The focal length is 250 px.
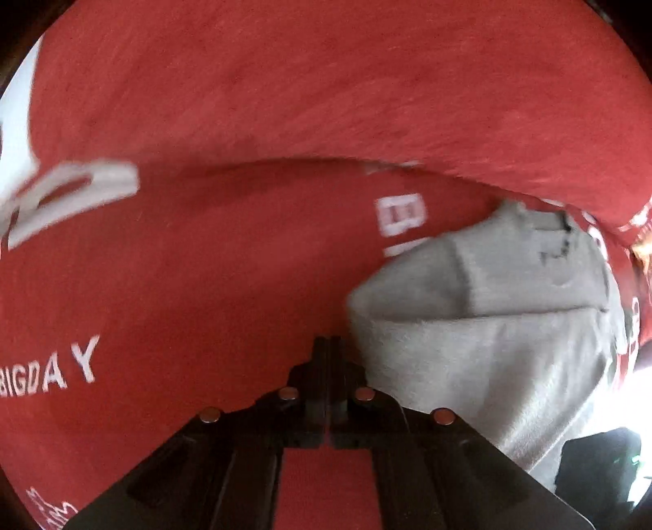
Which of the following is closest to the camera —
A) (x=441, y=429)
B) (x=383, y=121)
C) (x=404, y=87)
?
(x=441, y=429)

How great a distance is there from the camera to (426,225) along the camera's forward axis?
16.9cm

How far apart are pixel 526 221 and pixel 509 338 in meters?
0.13

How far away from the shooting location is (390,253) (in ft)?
0.52

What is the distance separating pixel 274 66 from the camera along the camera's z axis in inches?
2.77

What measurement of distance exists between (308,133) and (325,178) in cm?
3.8

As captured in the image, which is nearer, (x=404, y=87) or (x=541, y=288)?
(x=404, y=87)

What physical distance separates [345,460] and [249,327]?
101 mm

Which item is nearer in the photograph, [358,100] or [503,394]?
[358,100]

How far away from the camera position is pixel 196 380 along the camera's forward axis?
12.0 centimetres

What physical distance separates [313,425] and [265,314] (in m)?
0.08

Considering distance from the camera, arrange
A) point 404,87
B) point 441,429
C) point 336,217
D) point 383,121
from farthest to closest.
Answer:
point 336,217, point 383,121, point 404,87, point 441,429

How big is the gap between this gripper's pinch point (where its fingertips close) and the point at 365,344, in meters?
0.02

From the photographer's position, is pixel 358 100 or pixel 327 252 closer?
pixel 358 100

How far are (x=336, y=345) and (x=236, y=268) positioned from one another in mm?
70

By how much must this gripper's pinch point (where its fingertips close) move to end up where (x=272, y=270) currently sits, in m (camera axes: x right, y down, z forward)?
(-0.030, -0.039, 0.010)

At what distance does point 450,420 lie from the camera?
0.06 metres

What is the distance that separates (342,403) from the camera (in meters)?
0.08

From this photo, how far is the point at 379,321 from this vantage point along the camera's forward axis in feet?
0.43

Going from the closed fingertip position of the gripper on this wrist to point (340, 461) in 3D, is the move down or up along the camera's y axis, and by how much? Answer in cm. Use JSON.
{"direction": "down", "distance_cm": 7.8}

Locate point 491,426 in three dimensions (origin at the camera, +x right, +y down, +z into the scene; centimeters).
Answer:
(11.3, 10.1, 12.1)

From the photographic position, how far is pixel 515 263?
167 mm

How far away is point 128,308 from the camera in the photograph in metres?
0.12

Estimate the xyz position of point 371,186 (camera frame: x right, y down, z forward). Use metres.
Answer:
(0.031, -0.063, 0.164)

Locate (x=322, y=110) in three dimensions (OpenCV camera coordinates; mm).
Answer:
(-2, -82, 104)

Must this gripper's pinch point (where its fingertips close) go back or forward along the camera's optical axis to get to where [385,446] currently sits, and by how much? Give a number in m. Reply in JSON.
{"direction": "back", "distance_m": 0.074}
